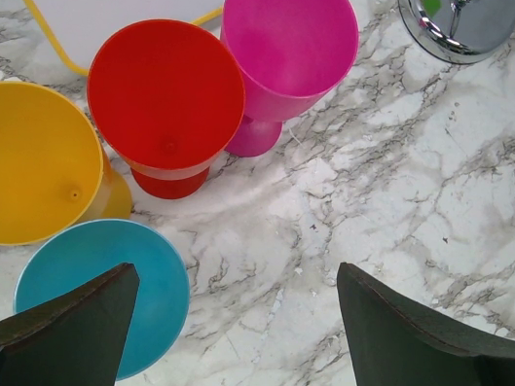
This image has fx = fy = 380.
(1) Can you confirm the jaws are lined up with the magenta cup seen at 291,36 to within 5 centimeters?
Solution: Yes.
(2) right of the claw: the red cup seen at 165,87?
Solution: No.
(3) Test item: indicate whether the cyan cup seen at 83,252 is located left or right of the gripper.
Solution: Left.
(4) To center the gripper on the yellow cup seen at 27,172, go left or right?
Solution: Left.
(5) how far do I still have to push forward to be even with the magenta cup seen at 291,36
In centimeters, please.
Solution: 20.1 centimeters.
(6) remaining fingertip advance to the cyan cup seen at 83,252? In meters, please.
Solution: 0.046 meters.
